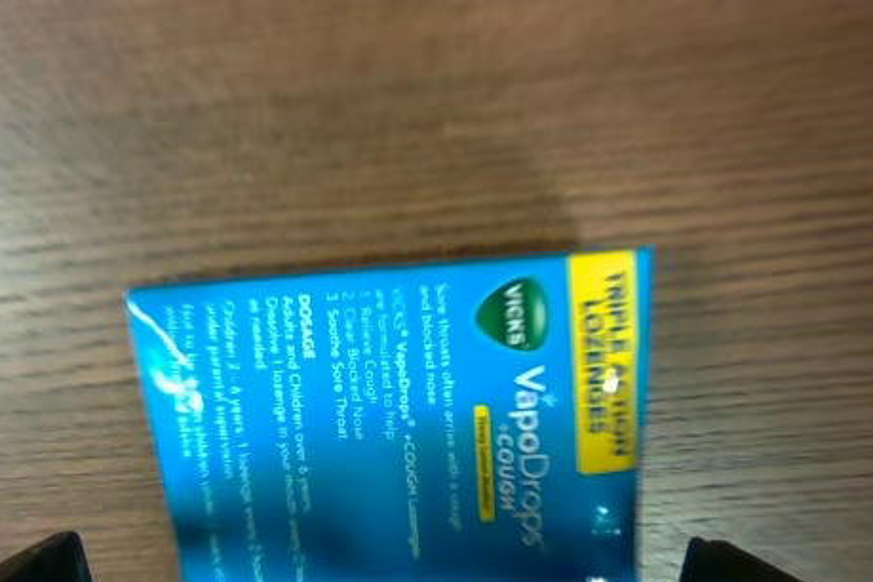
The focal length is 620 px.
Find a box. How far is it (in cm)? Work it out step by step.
Position in the image: (396, 407)
Endpoints: (162, 471), (636, 466)
Apparent size = √((636 - 162)² + (471 - 466)²) = 474 px
Actual size ≈ 7.6 cm
Distance = focal length · actual size / apparent size = 620 · 7.6 / 474 = 9.9 cm
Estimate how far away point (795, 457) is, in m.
0.133
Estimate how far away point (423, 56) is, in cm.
11.5
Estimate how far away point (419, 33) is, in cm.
11.5
